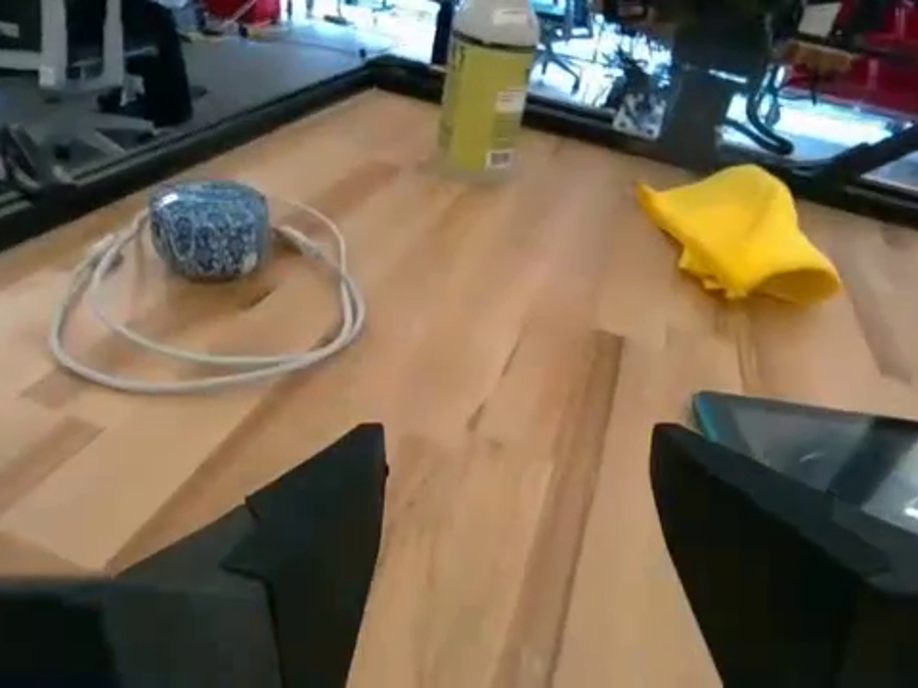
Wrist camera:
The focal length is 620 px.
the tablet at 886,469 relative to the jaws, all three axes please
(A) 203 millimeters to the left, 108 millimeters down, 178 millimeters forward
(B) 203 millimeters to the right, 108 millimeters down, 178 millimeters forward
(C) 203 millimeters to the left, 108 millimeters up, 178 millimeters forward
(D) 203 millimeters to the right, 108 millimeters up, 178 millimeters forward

B

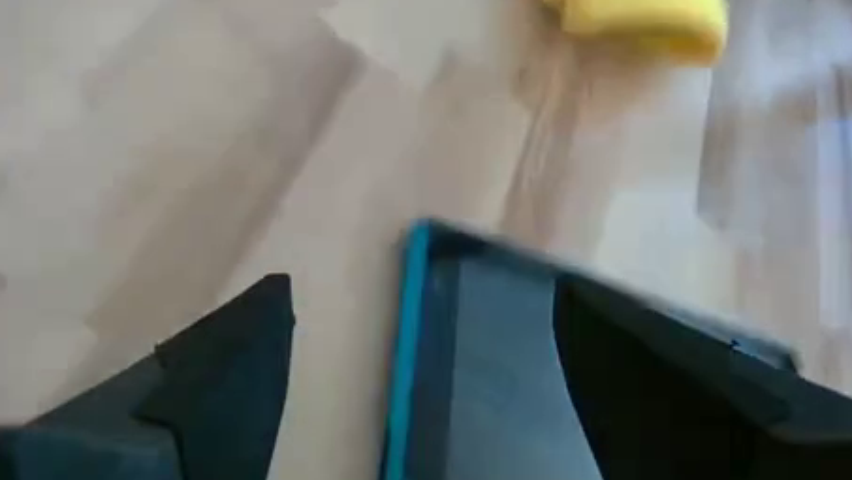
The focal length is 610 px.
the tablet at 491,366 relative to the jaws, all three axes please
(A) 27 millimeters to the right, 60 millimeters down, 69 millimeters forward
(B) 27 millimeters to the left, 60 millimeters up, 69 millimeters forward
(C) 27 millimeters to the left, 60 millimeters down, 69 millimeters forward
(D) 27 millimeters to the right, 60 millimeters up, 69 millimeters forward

A

